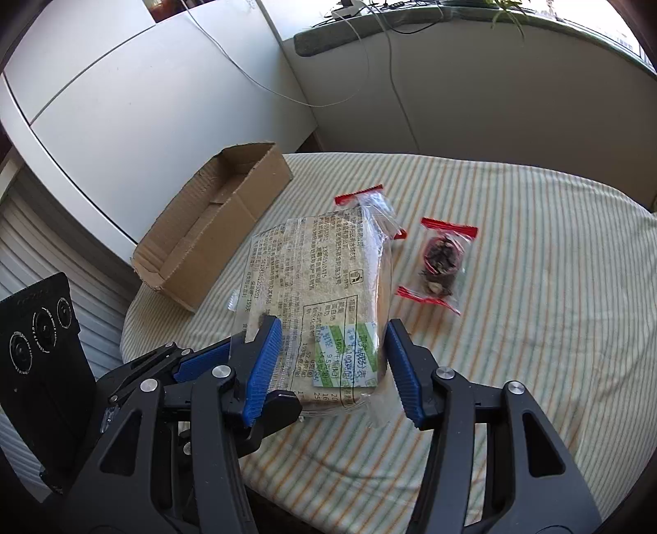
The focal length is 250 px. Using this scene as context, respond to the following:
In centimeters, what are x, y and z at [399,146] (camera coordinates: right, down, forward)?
(19.9, -32.2, 65.5)

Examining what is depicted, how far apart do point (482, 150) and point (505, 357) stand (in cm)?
58.3

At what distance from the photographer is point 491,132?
47.2 cm

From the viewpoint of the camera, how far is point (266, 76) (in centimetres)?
51.6

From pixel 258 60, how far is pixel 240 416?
71.0 centimetres

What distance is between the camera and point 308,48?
495 millimetres

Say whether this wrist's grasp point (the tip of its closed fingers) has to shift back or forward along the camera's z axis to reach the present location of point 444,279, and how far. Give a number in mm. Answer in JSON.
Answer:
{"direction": "forward", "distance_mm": 53}

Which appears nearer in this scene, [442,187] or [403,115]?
[442,187]

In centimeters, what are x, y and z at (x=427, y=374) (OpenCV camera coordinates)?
(3.3, 3.9, 7.5)

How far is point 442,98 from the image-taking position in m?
0.470

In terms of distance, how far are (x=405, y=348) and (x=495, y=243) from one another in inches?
6.80

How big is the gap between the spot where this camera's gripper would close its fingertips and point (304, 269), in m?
0.034

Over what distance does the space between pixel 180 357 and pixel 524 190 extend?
0.346 meters

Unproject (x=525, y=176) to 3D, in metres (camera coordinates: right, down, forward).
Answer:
(0.231, -0.097, 0.220)

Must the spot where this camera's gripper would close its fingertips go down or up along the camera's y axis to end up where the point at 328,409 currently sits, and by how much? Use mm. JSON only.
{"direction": "down", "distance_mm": 31}

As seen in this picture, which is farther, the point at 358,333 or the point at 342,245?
the point at 342,245

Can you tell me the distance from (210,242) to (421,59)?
22.40 inches

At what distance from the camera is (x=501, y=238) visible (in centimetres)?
20.0

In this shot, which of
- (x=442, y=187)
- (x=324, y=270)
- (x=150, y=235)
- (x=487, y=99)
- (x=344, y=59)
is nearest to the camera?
(x=324, y=270)

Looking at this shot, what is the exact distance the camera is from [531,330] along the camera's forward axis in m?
0.147

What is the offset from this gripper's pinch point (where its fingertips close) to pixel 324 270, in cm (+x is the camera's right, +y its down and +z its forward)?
(-0.4, -3.1, -0.5)

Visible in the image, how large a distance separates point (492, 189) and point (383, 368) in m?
0.239

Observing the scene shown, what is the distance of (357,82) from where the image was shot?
1.771 feet

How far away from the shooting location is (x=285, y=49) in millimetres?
520

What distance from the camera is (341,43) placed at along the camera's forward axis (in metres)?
0.454

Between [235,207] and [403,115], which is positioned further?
[403,115]

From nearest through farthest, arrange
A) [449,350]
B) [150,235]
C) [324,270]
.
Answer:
[324,270] → [449,350] → [150,235]
